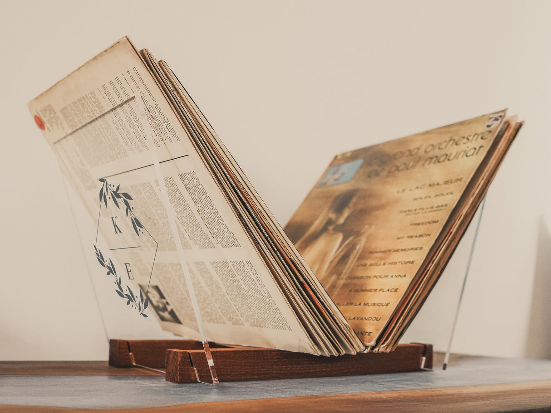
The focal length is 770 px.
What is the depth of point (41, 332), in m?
0.808
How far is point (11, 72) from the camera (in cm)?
81.2
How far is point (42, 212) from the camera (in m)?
0.821
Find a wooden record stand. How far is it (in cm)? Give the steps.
Pixel: (259, 361)
Edge pixels: (109, 357), (430, 364)
Apparent span = √((430 − 109)² + (364 − 357)²) = 321 px
Actual span ≈ 27.5 cm
Distance from the camera = focal length × actual span ÷ apparent span = 770 × 27.5 ÷ 321 = 66.0 cm
